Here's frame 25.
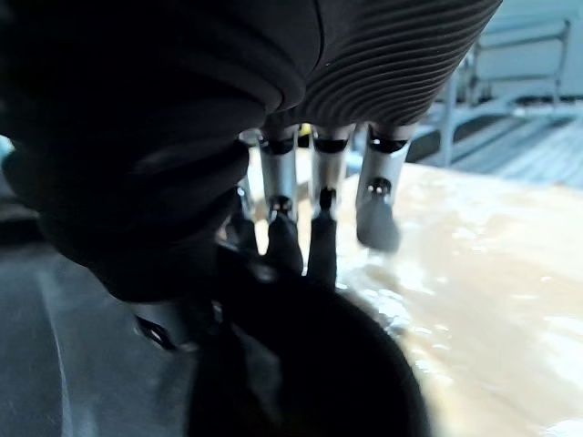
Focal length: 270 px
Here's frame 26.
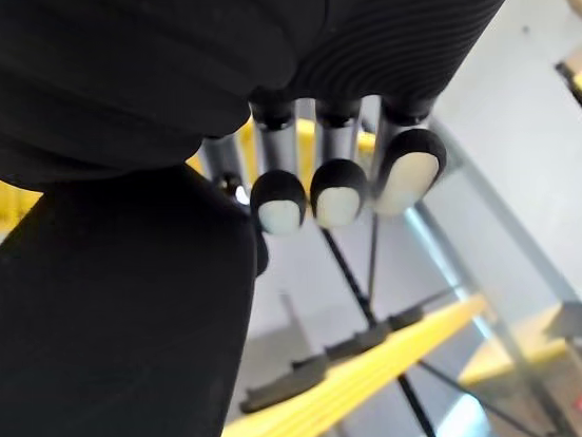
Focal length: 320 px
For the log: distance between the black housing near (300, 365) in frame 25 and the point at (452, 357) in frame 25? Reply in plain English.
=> Just about 5.1 cm.
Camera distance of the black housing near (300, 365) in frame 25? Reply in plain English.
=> About 8.3 cm.
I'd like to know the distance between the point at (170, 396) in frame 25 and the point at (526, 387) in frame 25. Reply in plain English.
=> Roughly 13.9 cm.
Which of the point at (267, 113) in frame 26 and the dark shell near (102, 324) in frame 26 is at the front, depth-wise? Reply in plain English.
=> The dark shell near (102, 324) in frame 26, I think.
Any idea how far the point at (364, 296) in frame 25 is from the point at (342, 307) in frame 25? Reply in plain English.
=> 4.6 cm or so.
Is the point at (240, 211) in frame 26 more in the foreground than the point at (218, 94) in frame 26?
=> no
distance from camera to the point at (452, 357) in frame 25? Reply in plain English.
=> Estimated at 9.2 cm.
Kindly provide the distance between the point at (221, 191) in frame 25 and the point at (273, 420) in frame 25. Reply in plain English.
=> roughly 5.7 cm
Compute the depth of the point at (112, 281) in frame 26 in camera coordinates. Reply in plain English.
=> 7.3 cm or so.
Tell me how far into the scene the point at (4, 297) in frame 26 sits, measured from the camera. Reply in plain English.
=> Estimated at 7.5 cm.
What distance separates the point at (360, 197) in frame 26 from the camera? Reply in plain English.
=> Looks like 11.6 cm.
